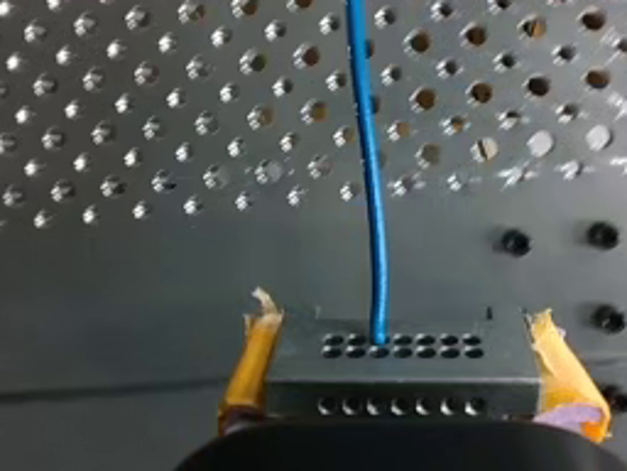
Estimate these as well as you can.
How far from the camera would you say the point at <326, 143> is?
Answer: The depth of the point at <326, 143> is 26.9 cm.
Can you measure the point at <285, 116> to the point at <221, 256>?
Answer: Measured in 3D, the distance from the point at <285, 116> to the point at <221, 256> is 5.8 cm.
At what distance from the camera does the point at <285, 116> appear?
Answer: From the viewpoint of this photo, the point at <285, 116> is 27.1 cm away.
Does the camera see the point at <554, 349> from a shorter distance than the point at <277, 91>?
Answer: yes
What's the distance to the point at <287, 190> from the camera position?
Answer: The camera is separated from the point at <287, 190> by 27.4 cm.
